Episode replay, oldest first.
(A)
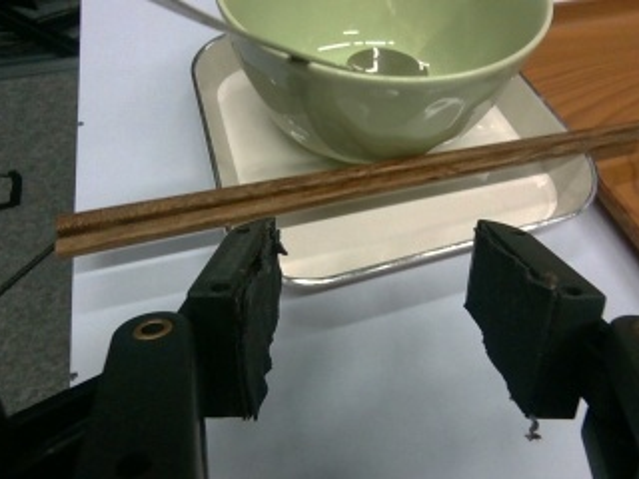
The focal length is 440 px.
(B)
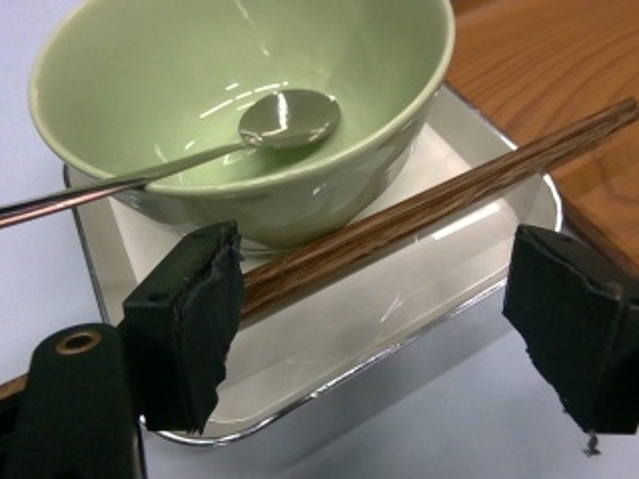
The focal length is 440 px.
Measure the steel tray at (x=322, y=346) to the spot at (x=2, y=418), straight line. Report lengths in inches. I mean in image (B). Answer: roughly 3.6 inches
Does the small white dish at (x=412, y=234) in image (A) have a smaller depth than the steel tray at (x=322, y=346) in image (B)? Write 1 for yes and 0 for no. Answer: 0
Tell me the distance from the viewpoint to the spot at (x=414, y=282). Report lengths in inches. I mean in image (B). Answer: roughly 5.9 inches
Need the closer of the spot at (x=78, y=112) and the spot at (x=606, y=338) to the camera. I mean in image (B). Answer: the spot at (x=606, y=338)
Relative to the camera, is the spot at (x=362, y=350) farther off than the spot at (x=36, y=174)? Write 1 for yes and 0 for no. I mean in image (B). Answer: 0
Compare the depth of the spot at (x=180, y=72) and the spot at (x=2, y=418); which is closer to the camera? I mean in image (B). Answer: the spot at (x=2, y=418)
